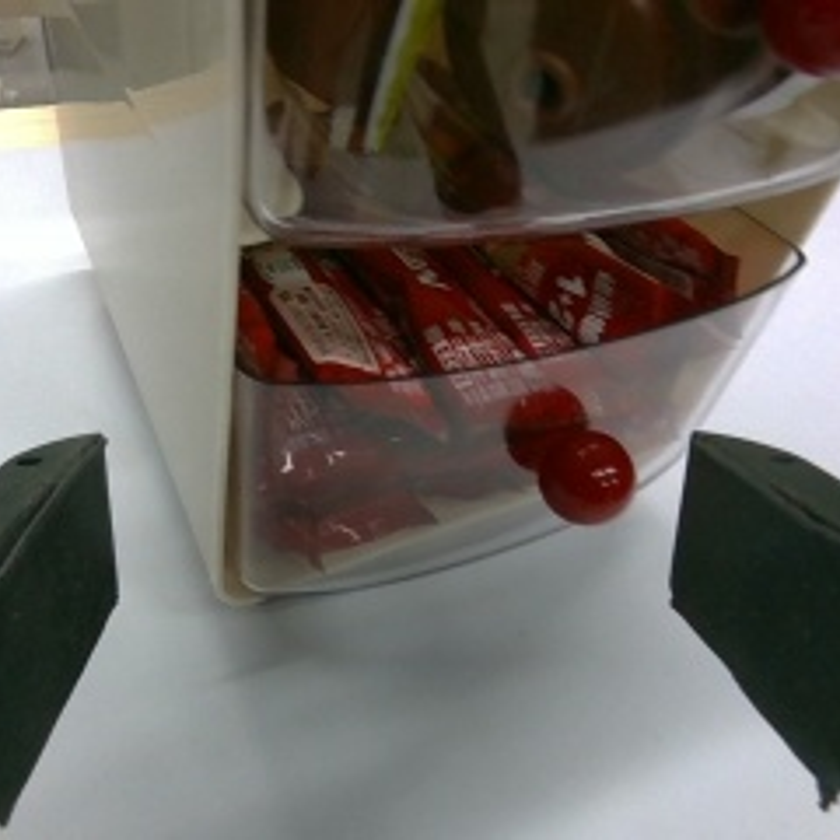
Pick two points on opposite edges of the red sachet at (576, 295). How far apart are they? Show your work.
True size ≈ 1.7 cm
Edge pixels: (560, 323), (603, 251)
Apparent size = √((603 − 560)² + (323 − 251)²) = 84 px
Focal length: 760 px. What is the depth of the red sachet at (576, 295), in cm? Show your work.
Distance from the camera = focal length × true size ÷ apparent size = 760 × 1.7 ÷ 84 = 15.4 cm
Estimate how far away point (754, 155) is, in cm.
11.9
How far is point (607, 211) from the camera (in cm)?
11.2
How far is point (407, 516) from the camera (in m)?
0.156
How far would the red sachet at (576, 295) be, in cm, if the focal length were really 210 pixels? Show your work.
Distance from the camera = focal length × true size ÷ apparent size = 210 × 1.7 ÷ 84 = 4.2 cm
